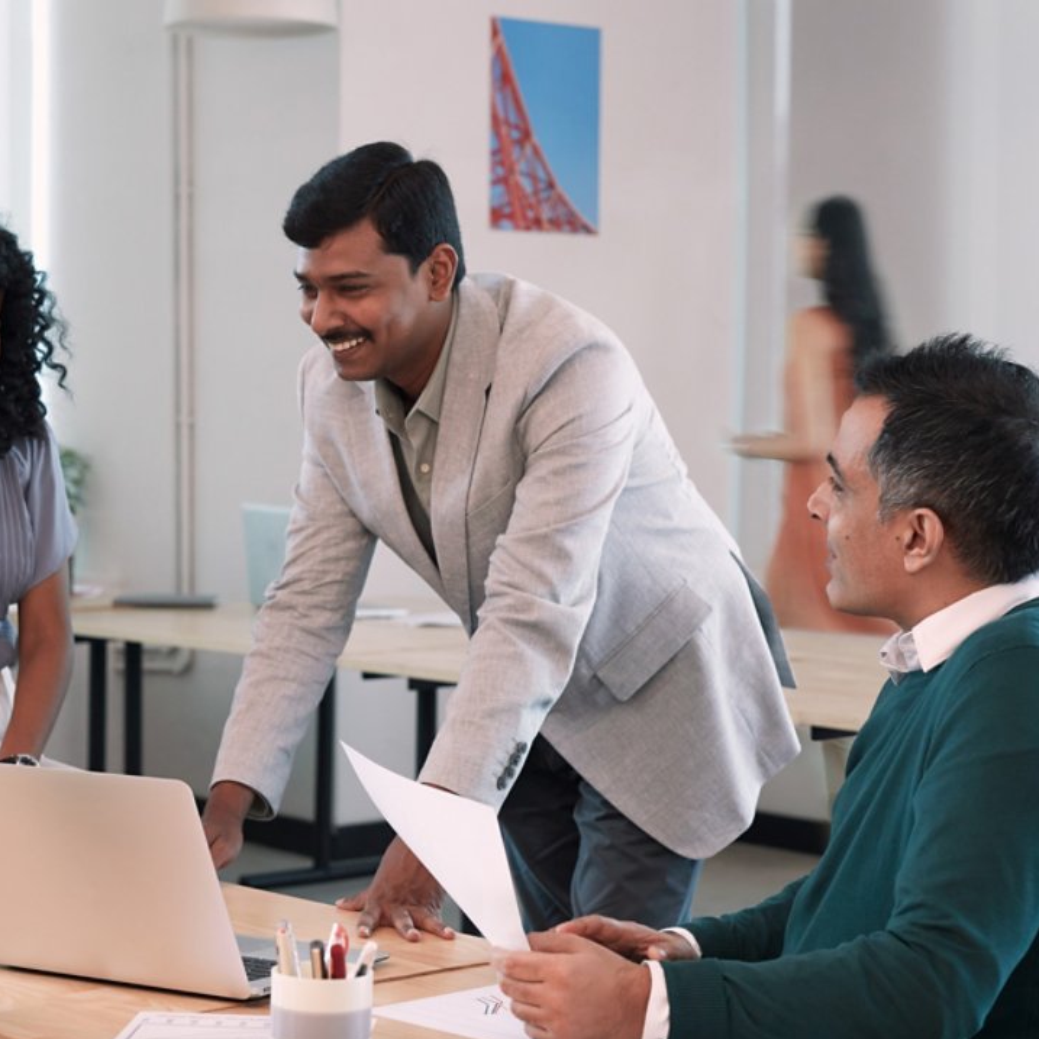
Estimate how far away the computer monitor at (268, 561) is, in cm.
532.4
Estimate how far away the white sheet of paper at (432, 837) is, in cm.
171.1
